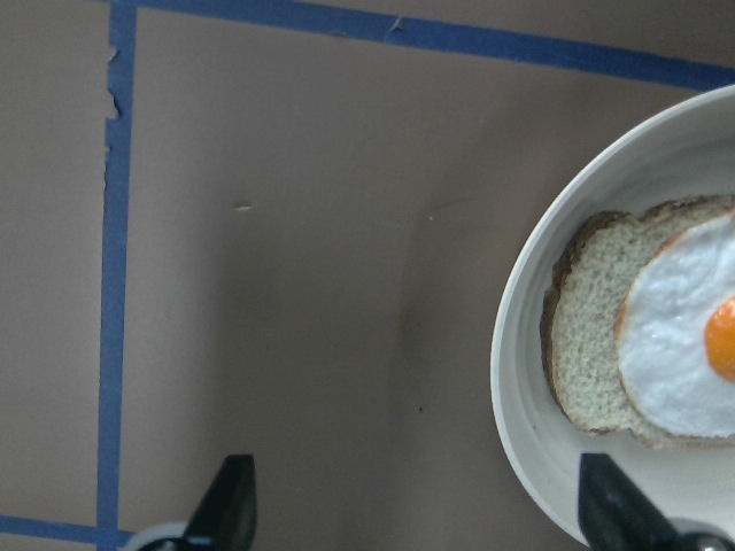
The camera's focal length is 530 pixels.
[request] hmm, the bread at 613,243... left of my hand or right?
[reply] right
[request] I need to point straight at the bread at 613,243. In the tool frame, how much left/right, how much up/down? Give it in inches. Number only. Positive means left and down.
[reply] (-3.1, -2.6)
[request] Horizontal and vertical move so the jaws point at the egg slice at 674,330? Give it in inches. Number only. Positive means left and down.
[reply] (-4.0, -1.3)
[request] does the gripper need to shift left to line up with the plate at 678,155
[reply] No.
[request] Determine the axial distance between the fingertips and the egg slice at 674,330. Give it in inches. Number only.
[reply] 1.7
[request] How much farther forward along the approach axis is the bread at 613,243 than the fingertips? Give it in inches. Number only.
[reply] 1.8
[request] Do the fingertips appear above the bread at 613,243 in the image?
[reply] No.
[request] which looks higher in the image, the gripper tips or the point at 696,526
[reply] The gripper tips.
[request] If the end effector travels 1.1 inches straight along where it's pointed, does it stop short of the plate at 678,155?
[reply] Yes.
